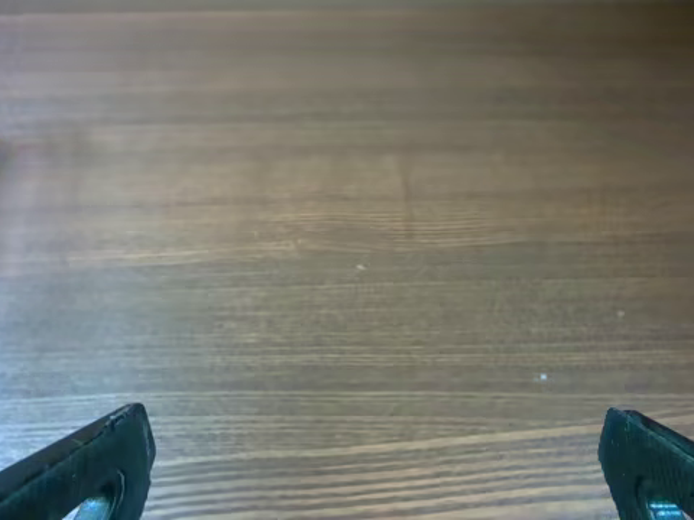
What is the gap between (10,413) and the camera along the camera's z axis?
0.775 ft

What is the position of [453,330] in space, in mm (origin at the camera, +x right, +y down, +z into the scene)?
(59, 39, 254)

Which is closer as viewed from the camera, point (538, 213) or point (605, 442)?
point (605, 442)

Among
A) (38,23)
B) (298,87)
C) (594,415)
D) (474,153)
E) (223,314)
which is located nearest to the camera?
(594,415)

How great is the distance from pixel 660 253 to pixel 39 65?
55.2cm

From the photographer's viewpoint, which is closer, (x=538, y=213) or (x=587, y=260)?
(x=587, y=260)

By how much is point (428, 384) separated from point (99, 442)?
0.582ft

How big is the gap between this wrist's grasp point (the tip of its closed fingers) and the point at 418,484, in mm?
129

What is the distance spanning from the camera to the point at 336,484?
0.676 feet

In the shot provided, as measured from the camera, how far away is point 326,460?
0.700 feet

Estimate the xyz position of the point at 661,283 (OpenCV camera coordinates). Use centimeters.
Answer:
(19.1, 1.5, 26.8)

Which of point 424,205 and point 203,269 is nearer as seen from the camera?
point 203,269

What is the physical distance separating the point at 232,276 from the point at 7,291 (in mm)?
127

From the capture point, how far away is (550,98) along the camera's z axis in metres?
0.407

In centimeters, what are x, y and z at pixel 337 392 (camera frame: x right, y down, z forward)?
(-0.4, 6.6, 23.4)

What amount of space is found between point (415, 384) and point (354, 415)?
1.33 inches

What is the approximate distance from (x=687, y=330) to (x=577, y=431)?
3.82 inches

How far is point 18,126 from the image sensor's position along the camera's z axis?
1.303 ft

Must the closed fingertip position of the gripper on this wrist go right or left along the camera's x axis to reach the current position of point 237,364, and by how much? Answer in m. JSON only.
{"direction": "left", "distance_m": 0.064}

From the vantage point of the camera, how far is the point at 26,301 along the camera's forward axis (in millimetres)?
280

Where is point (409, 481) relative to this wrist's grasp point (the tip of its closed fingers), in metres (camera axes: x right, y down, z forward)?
(0.020, 0.063, 0.110)

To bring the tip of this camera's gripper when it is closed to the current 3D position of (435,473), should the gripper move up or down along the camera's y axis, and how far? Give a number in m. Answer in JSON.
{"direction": "down", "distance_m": 0.061}

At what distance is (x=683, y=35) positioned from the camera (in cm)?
49.0

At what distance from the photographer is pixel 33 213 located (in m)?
0.329

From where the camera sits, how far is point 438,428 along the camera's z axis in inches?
8.63

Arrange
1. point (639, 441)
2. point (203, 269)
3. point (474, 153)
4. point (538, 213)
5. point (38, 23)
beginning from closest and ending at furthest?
1. point (639, 441)
2. point (203, 269)
3. point (538, 213)
4. point (474, 153)
5. point (38, 23)

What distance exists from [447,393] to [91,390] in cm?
17.6
